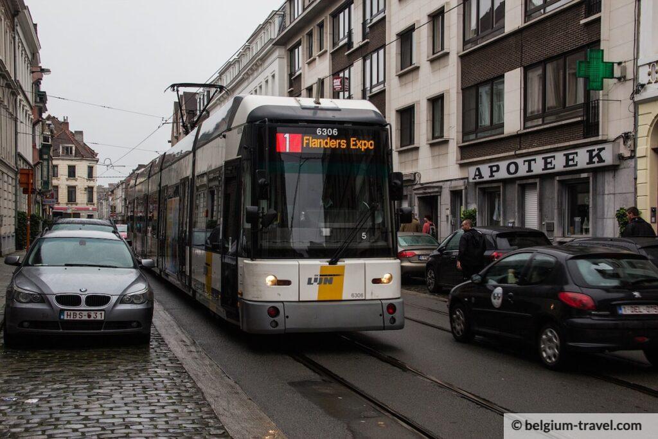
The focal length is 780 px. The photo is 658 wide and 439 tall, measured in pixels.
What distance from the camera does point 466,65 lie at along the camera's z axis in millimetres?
26828

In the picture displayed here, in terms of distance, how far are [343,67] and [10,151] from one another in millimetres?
18885

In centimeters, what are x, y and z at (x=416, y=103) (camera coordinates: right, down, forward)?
(344, -457, 3044)

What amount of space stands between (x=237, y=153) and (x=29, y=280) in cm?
307

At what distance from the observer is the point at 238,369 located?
8766 millimetres

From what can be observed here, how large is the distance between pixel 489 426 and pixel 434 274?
12246 mm

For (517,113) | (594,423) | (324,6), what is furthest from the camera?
(324,6)

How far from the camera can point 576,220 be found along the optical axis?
21.0m

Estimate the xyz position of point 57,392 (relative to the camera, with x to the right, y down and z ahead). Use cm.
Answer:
(-243, 155, 694)

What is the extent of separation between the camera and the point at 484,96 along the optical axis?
26.0 meters

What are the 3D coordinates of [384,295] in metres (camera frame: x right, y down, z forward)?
(0.71, 0.97, 9.88)

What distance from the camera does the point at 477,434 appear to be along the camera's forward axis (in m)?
5.99

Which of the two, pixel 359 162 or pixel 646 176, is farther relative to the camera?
pixel 646 176

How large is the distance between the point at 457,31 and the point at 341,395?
21921 millimetres

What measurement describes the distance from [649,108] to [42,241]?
13554mm

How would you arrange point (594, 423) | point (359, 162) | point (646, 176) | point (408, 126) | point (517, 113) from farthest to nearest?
point (408, 126), point (517, 113), point (646, 176), point (359, 162), point (594, 423)

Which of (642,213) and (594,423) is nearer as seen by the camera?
(594,423)

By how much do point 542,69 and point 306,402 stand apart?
17601 millimetres

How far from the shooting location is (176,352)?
30.3 ft

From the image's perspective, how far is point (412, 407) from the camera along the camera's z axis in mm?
6930

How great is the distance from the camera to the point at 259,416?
6215 millimetres

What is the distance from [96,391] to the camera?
23.0ft

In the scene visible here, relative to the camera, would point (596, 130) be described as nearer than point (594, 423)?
No
